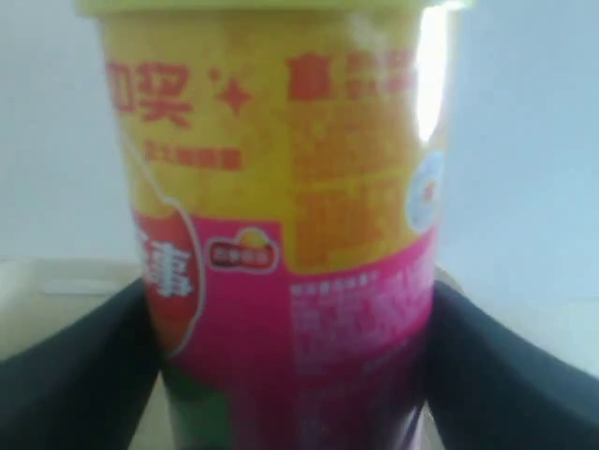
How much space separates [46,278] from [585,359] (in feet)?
3.056

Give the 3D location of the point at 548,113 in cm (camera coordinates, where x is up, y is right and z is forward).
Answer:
(9.0, 25.1, 46.4)

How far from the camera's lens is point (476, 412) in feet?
0.276

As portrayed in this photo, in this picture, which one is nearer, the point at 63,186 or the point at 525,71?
the point at 63,186

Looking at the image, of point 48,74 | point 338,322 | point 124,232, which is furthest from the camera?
point 124,232

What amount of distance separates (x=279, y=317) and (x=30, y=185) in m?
0.318

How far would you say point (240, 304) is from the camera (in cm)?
7.9

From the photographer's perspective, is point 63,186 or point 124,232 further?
point 124,232

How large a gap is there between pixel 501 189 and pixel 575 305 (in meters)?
0.642

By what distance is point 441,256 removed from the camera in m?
0.641

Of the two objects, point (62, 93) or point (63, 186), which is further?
point (63, 186)

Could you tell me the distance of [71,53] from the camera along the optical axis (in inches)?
10.71

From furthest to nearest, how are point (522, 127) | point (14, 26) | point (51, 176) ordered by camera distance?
point (522, 127)
point (51, 176)
point (14, 26)

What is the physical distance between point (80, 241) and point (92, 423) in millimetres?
344

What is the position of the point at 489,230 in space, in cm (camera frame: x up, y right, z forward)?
(-3.5, 25.9, 62.5)

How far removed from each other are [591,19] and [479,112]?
0.109m

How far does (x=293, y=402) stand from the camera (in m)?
0.085

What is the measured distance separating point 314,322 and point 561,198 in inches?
25.26

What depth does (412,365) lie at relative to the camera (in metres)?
0.098

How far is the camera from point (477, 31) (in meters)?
0.354

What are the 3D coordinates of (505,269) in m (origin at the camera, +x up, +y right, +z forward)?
(-0.104, 0.335, 0.745)

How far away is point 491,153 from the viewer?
0.489 m

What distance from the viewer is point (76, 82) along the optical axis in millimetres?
286
